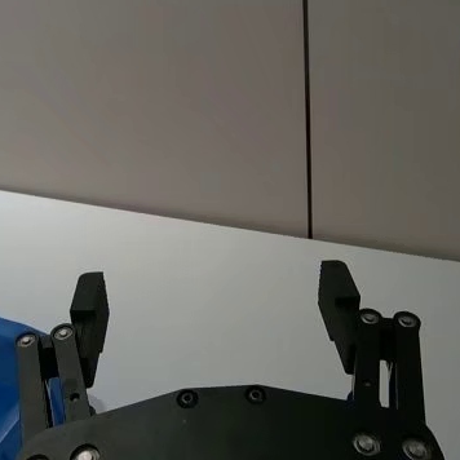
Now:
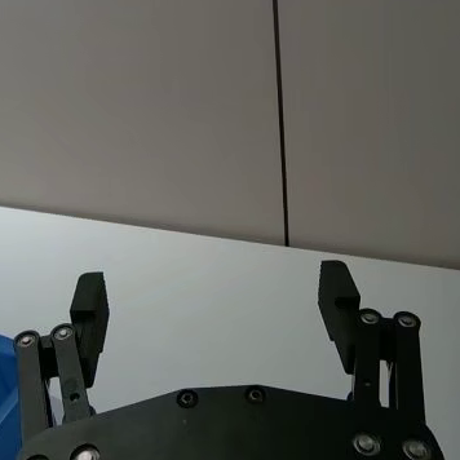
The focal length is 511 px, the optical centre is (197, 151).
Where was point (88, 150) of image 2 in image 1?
[106, 138]
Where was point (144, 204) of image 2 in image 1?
[161, 193]
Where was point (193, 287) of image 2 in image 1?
[212, 278]
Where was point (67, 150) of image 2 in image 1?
[85, 137]
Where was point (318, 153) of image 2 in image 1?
[342, 145]
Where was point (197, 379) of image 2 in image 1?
[218, 370]
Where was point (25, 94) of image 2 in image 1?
[42, 80]
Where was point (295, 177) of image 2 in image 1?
[317, 169]
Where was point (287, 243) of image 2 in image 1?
[310, 235]
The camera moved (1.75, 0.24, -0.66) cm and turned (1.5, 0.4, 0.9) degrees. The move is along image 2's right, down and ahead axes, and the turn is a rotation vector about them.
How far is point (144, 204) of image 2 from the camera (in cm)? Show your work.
Match in image 1: (161, 193)
Lens distortion: small
Without the rotation = (161, 193) rotated by (-1.5, -0.4, -0.9) degrees = (158, 207)
Parallax in x = 158 − 144 = 14 px
Pixels from centre = 158 − 197 = -39 px
Depth = (focal length × move right − pixels from centre × move ahead) ÷ parallax = (511 × 1.75 − (-39) × (-0.66)) ÷ 14 = (894.25 − 25.74) ÷ 14 = 868.51 ÷ 14 = 62.0 cm
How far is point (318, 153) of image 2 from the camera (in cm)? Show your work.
Match in image 1: (342, 145)
Lens distortion: small
Without the rotation = (342, 145) rotated by (-1.5, -0.4, -0.9) degrees = (338, 156)
Parallax in x = 338 − 318 = 20 px
Pixels from centre = 338 − 197 = 141 px
Depth = (focal length × move right − pixels from centre × move ahead) ÷ parallax = (511 × 1.75 − 141 × (-0.66)) ÷ 20 = (894.25 − (-93.06)) ÷ 20 = 987.31 ÷ 20 = 49.4 cm
